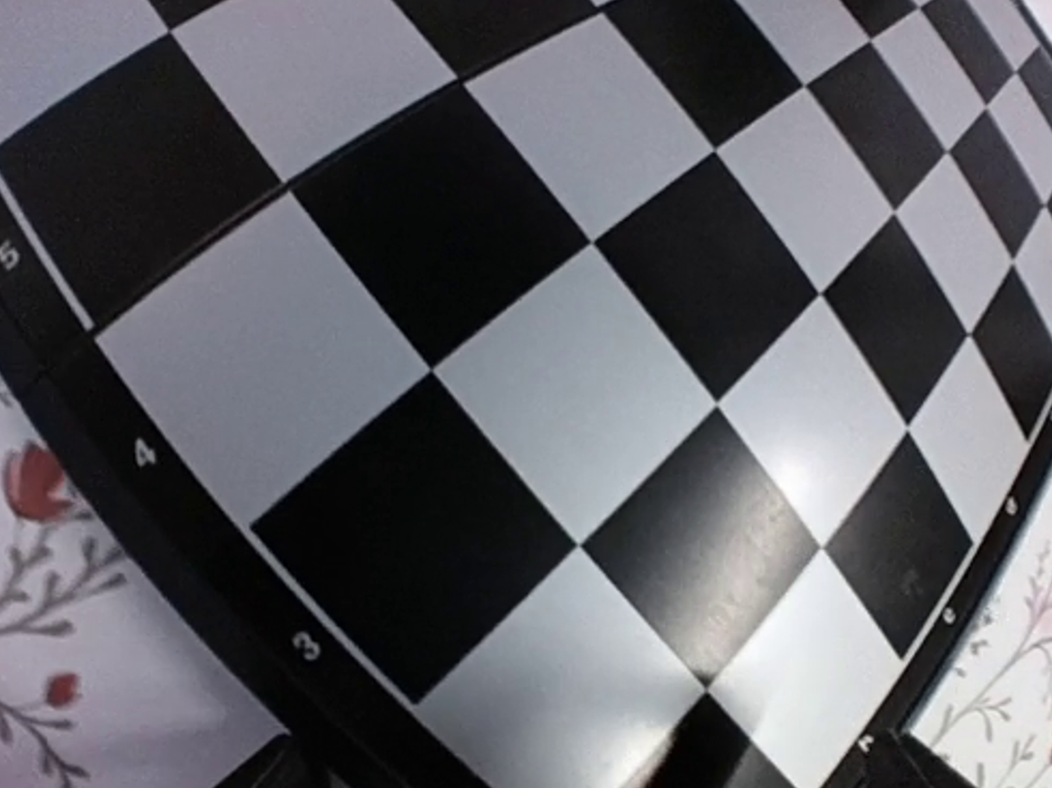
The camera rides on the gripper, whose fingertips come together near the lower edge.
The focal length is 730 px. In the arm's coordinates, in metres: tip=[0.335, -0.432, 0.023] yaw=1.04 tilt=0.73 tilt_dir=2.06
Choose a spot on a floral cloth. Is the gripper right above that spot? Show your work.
Floral cloth: at (74, 718)
Going straight down, the gripper lands at: (560, 755)
Gap right in the picture: about -0.074 m
Gap up in the picture: about 0.005 m
Picture right, in the arm's axes = (cos(yaw), sin(yaw)) = (cos(1.04), sin(1.04)) = (0.506, 0.862)
Picture up, in the arm's axes = (-sin(yaw), cos(yaw)) = (-0.862, 0.506)
Move = gap right * picture right + gap up * picture up = -0.074 * (0.506, 0.862) + 0.005 * (-0.862, 0.506) = (-0.042, -0.061) m
New position = tip + move = (0.335, -0.432) + (-0.042, -0.061) = (0.293, -0.493) m
Length of the move = sqrt((-0.042)^2 + (-0.061)^2) = 0.074 m
Lined up (within 0.02 m)? 0.074 >= 0.02, so no
